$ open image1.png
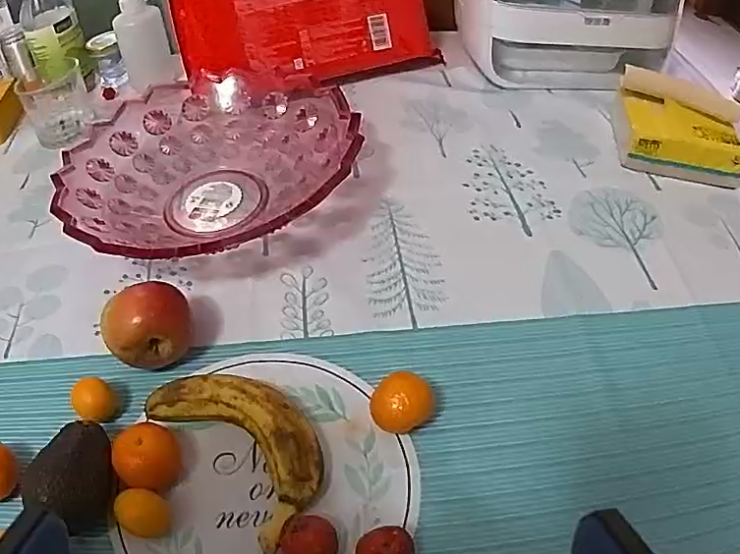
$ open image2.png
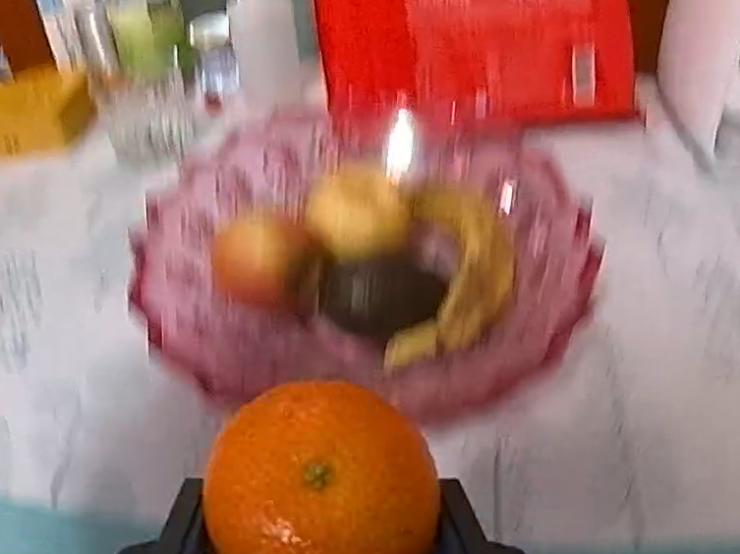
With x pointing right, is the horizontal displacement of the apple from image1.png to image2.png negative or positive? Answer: Positive
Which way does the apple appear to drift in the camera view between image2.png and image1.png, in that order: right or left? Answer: Left
